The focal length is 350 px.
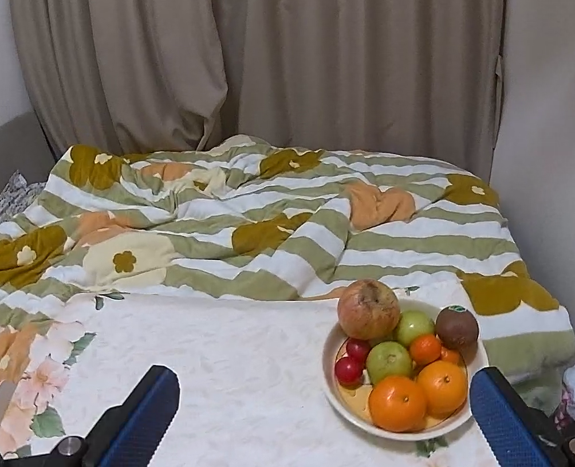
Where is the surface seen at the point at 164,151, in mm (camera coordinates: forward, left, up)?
(1482, 554, 373)

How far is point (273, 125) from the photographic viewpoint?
150.3cm

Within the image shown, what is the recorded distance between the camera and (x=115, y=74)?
1281 mm

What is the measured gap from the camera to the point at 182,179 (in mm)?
1178

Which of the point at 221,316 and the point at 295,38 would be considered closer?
the point at 221,316

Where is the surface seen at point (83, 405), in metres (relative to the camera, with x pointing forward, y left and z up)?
(0.363, 0.275, -0.213)

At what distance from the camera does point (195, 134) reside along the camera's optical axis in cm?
148.3

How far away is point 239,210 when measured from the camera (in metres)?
1.050

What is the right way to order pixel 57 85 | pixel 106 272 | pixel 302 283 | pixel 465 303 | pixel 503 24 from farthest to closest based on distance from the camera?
1. pixel 57 85
2. pixel 503 24
3. pixel 106 272
4. pixel 302 283
5. pixel 465 303

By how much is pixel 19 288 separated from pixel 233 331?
33.58 inches

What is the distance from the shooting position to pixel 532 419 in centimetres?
6.5

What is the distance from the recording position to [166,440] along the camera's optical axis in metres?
0.328

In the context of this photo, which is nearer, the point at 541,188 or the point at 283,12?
the point at 541,188

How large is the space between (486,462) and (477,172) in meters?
1.337

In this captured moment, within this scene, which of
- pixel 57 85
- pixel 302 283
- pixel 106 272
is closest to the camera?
pixel 302 283

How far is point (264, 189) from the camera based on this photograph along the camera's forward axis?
3.752ft

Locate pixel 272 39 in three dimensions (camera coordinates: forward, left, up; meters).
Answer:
(1.263, 0.077, 0.784)

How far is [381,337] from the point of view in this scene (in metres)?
0.376

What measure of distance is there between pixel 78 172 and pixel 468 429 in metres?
1.347

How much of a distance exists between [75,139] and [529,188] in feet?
6.474

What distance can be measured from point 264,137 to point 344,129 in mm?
351

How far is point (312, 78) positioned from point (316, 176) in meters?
0.471

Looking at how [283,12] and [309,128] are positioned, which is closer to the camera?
[283,12]
